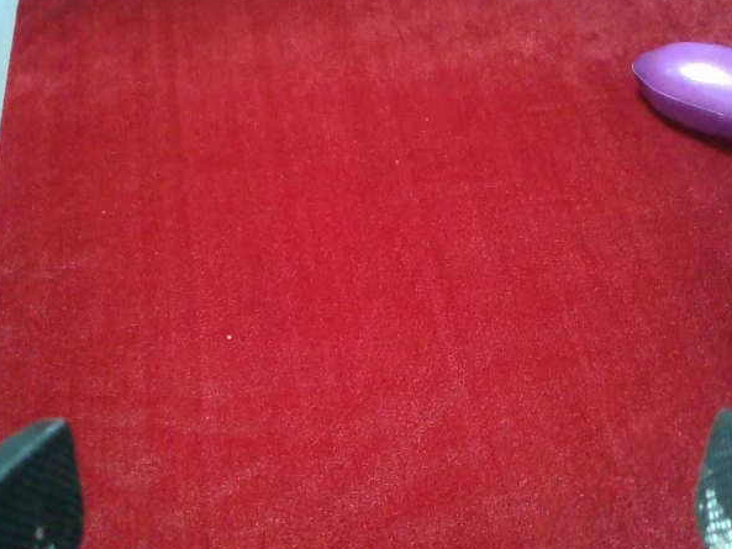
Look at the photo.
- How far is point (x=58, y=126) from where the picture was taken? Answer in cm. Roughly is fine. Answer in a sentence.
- The depth of point (x=58, y=126) is 47 cm.
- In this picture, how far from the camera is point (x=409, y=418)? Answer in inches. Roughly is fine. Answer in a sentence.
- Point (x=409, y=418) appears at a camera distance of 14 in.
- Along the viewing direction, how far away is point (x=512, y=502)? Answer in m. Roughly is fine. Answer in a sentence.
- Point (x=512, y=502) appears at a camera distance of 0.32 m.
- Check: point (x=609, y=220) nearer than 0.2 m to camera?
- no
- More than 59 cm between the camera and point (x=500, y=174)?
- no
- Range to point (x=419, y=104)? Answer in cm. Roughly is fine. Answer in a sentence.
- The depth of point (x=419, y=104) is 47 cm.
